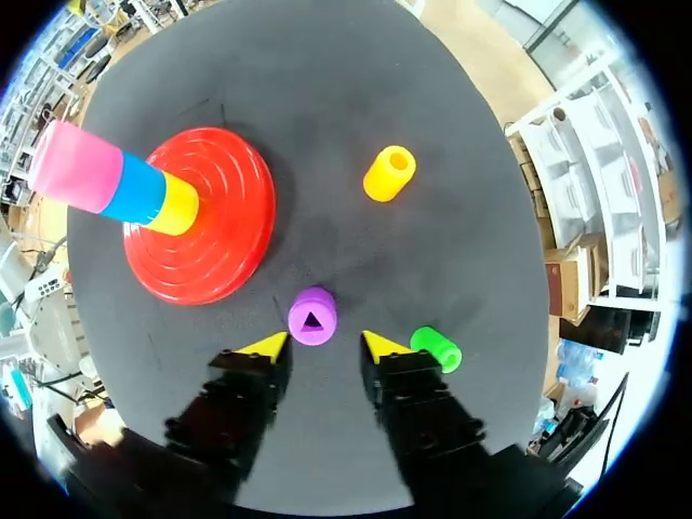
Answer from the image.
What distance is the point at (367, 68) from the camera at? Approximately 199 millimetres.
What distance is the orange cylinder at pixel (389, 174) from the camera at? Approximately 148 millimetres.
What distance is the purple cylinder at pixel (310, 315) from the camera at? Approximately 146 millimetres.
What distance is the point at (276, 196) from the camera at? Approximately 193 millimetres.
